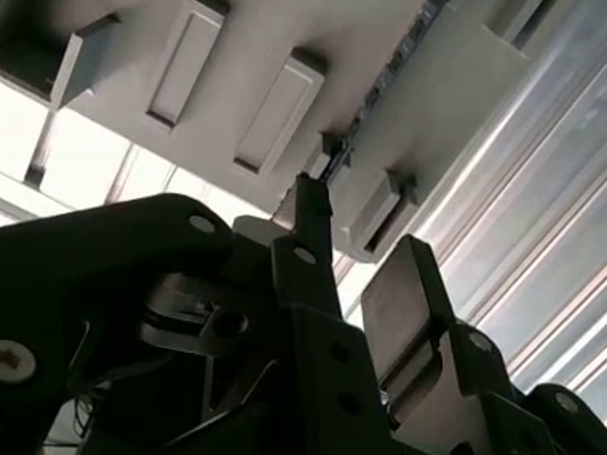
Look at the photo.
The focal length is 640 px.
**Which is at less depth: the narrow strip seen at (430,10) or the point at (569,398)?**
The closer one is the point at (569,398).

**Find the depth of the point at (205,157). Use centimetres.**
30.3cm or so.

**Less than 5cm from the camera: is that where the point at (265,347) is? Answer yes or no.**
no

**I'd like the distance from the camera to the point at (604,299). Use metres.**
Roughly 0.336m.

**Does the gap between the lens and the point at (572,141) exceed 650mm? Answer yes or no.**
no

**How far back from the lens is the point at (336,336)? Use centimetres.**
Approximately 9.6cm.

